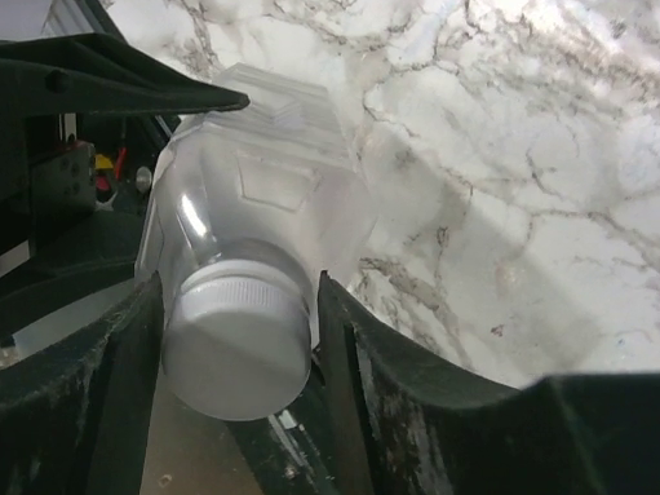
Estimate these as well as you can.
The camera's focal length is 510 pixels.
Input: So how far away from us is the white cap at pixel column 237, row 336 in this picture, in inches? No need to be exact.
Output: About 5 inches from the camera.
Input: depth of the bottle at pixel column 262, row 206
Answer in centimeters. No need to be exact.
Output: Estimated at 16 centimeters.
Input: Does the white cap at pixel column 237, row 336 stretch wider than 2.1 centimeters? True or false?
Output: True.
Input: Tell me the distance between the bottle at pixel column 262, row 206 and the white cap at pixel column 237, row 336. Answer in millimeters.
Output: 45 millimeters
